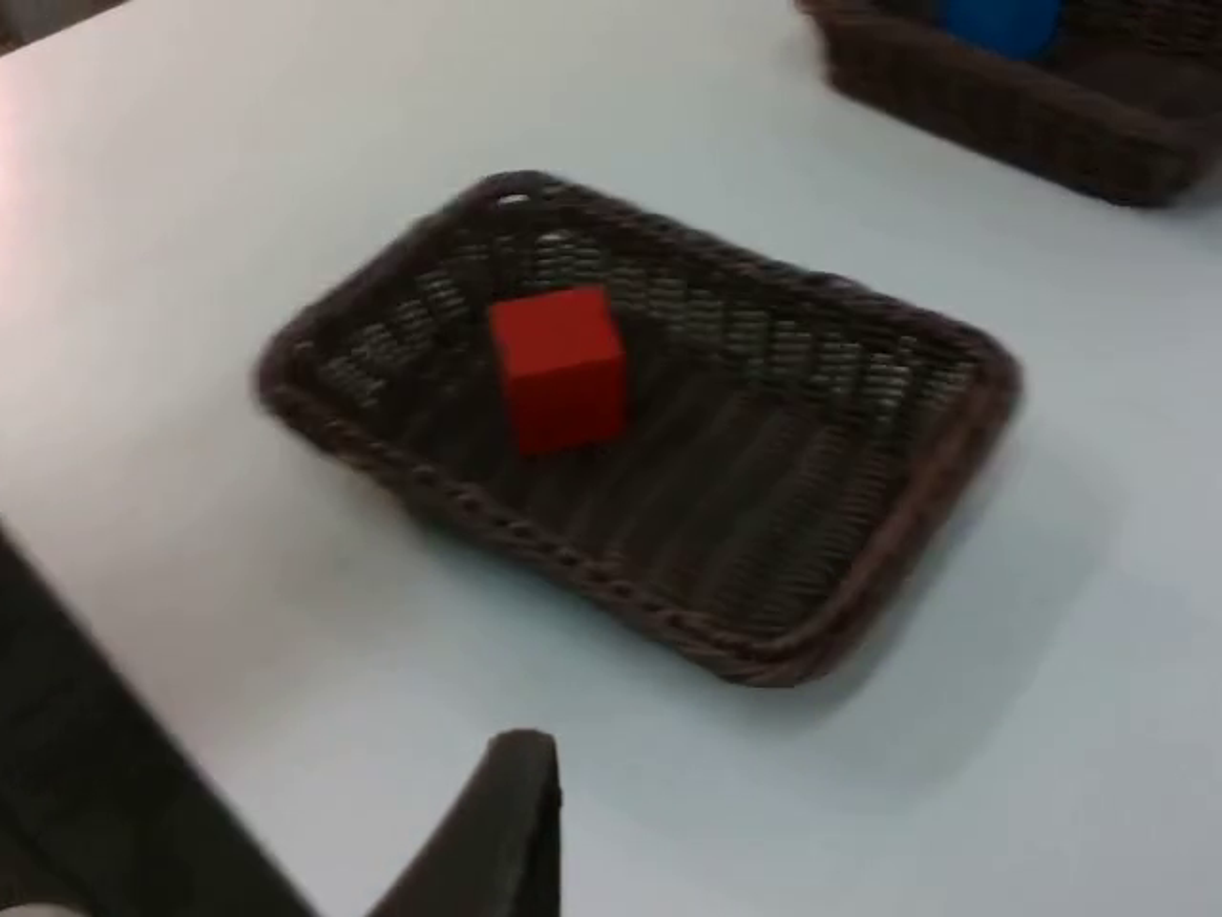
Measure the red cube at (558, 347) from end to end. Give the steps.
Actual span ≈ 6.8 cm
Endpoints: (548, 294), (577, 444)
Span in pixels = √((577 - 548)² + (444 - 294)²) = 153 px
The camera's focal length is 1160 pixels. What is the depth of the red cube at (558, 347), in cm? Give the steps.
Depth = focal length · actual span / span in pixels = 1160 · 6.8 / 153 = 51.6 cm
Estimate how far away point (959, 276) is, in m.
0.60
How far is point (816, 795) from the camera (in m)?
0.42
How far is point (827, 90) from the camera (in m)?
0.73
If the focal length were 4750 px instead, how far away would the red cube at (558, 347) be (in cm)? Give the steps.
Depth = focal length · actual span / span in pixels = 4750 · 6.8 / 153 = 211.1 cm
